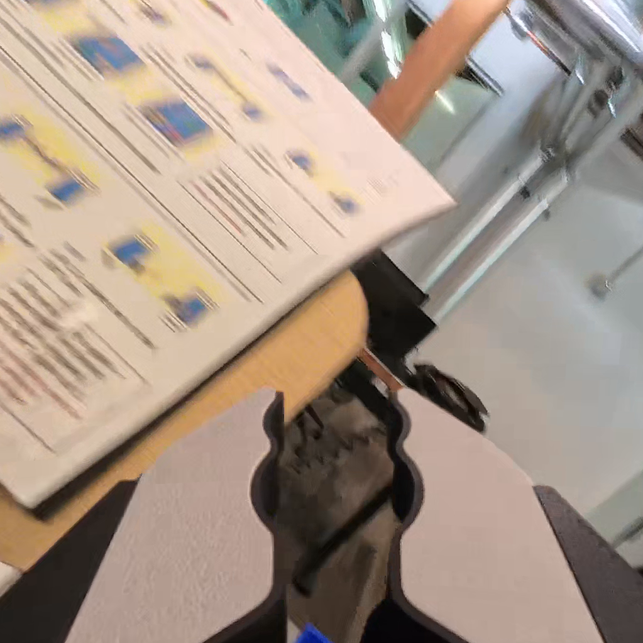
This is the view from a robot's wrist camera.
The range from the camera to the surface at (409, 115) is 2613 millimetres.
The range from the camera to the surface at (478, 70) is 3862 millimetres.
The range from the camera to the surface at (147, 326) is 261 millimetres.
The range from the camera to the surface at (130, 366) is 248 millimetres.
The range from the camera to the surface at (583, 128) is 3793 millimetres.
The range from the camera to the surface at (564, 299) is 4229 millimetres.
